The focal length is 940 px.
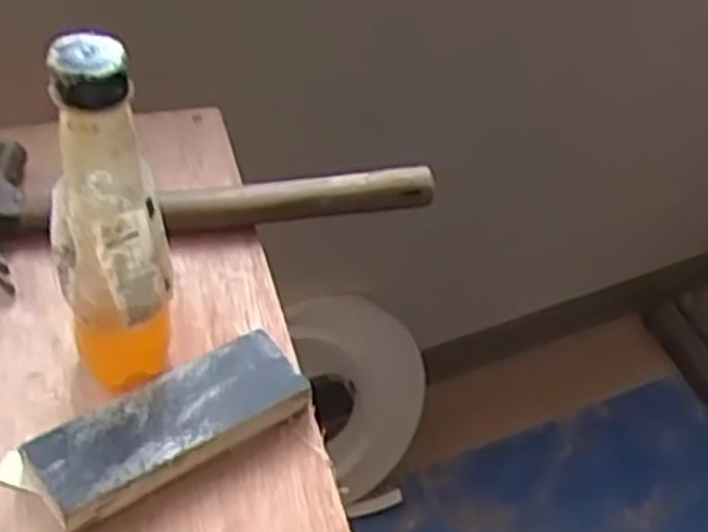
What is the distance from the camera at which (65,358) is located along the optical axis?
19.45 inches

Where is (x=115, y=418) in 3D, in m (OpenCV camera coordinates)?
(-0.118, 0.075, 0.459)

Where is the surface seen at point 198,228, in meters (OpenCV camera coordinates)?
(-0.097, -0.023, 0.582)

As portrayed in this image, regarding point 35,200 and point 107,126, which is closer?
point 107,126

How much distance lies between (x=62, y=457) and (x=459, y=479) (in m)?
1.068

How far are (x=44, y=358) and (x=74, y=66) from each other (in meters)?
0.199

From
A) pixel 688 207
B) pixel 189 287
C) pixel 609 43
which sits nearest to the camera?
pixel 189 287

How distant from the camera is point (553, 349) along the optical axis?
168.3cm

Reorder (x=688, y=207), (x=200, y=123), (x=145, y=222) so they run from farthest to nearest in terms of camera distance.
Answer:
(x=688, y=207)
(x=200, y=123)
(x=145, y=222)

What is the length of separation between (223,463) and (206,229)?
0.554ft

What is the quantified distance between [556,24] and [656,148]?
37.4cm

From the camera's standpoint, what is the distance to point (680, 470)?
151.4 centimetres

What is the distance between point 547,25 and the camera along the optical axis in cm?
125.1

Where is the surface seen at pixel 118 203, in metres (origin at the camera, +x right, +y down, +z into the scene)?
(-0.116, -0.031, 0.459)

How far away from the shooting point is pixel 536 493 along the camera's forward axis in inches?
55.78

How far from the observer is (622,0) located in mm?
1284

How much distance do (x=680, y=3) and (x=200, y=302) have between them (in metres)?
1.042

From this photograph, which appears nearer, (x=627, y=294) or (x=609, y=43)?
(x=609, y=43)

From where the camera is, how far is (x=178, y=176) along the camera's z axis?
0.649 meters

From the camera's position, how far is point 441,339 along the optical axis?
1510mm

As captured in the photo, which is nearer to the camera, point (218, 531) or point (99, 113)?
point (99, 113)

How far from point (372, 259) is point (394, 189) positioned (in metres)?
0.675

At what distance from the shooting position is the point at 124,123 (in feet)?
1.289
